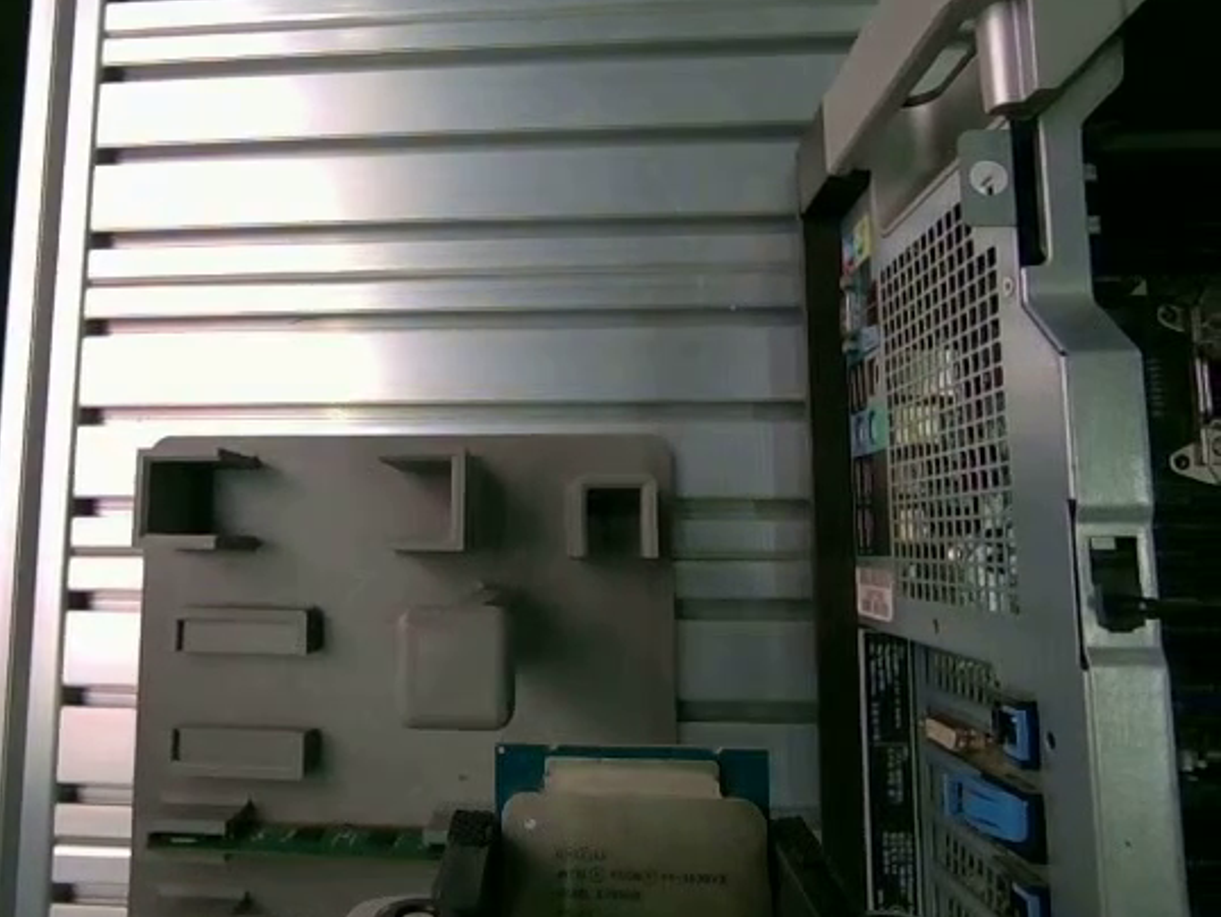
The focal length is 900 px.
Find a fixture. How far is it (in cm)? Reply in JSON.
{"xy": [407, 650], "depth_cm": 22.1}
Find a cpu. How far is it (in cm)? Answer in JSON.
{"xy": [632, 854], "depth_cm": 14.1}
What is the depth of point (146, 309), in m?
0.394
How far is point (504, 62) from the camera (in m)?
0.387
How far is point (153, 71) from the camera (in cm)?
40.8
